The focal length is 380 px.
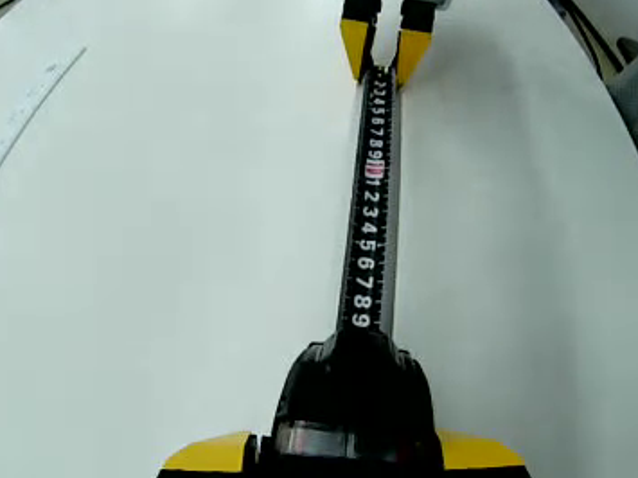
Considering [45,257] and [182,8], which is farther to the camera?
[182,8]

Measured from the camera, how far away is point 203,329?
0.187 meters

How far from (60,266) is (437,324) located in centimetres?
24.3

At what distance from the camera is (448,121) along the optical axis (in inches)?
9.42

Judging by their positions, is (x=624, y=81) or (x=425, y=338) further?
(x=624, y=81)

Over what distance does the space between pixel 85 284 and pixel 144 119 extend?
144mm

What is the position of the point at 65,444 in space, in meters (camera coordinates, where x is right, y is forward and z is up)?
(-0.151, 0.160, -0.115)

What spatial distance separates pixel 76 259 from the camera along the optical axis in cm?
22.1

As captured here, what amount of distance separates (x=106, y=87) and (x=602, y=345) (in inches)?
17.95

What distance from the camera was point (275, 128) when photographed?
25.2 cm

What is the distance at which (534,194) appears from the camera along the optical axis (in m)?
0.203

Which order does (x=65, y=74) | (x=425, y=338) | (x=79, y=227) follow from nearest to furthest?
(x=425, y=338)
(x=79, y=227)
(x=65, y=74)

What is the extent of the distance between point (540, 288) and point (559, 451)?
0.284ft

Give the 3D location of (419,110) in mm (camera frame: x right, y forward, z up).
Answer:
(68, 247, 90)

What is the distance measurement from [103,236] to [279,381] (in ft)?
0.507

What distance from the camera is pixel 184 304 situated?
195 millimetres

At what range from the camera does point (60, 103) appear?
332mm

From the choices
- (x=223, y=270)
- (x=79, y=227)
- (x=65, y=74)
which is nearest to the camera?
(x=223, y=270)

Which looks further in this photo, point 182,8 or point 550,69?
point 182,8

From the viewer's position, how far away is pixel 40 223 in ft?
0.803

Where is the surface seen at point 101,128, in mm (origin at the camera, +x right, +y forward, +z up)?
(-194, 288, 97)

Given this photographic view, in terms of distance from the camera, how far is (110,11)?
457mm

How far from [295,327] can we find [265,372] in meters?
0.027
